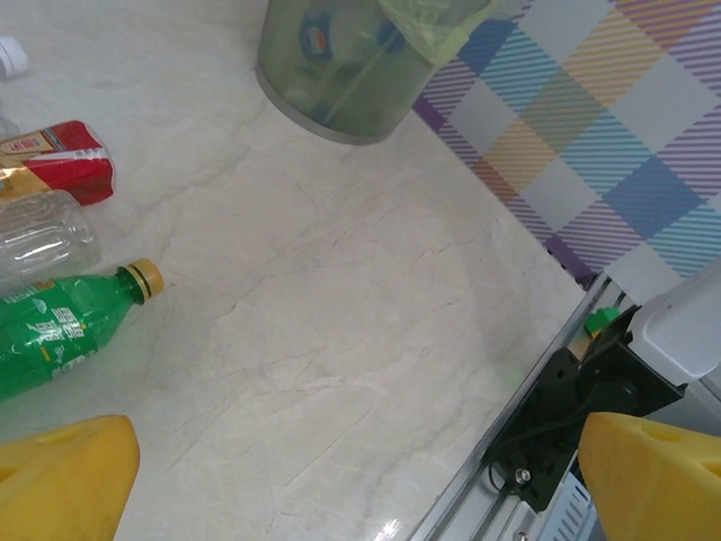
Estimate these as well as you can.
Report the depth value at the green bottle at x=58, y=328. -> 26.6 centimetres
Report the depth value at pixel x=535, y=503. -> 39.7 centimetres
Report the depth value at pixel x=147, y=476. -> 29.3 centimetres
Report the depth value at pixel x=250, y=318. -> 38.7 centimetres
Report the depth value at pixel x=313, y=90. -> 51.8 centimetres
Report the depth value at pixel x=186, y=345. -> 35.1 centimetres
